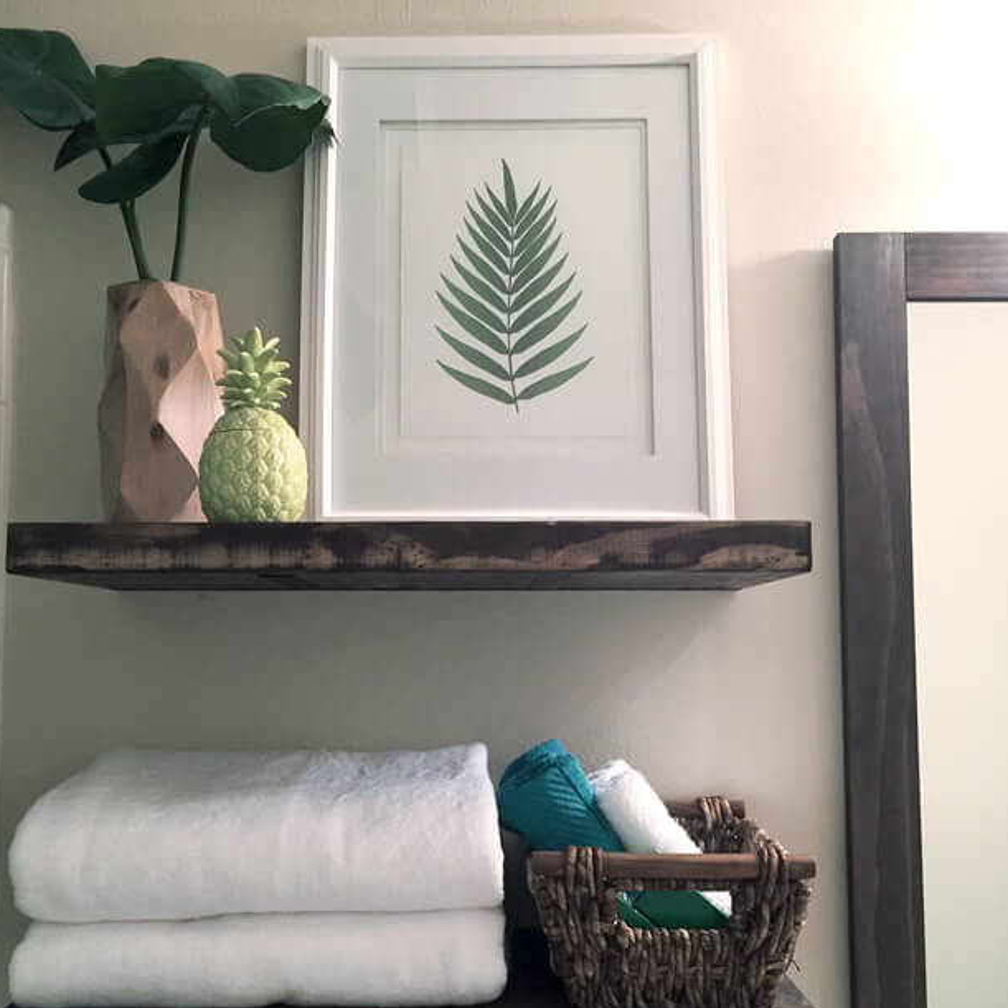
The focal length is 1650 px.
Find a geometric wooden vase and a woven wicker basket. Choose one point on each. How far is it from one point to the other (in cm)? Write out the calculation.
Geometric wooden vase: pixel (157, 398), depth ≈ 132.0 cm
Woven wicker basket: pixel (675, 952), depth ≈ 118.3 cm
Difference in the image plane ≈ 57.3 cm
Depth difference = 132.0 − 118.3 = 13.7 cm
Distance = √(difference in the image plane² + depth difference²) = √(57.3² + 13.7²) = 58.9 cm
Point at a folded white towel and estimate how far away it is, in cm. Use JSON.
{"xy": [266, 962], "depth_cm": 119.1}
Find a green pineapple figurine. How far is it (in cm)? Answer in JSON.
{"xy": [253, 442], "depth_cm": 125.1}
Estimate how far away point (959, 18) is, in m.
1.446
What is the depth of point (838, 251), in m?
1.418
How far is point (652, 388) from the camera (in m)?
1.415
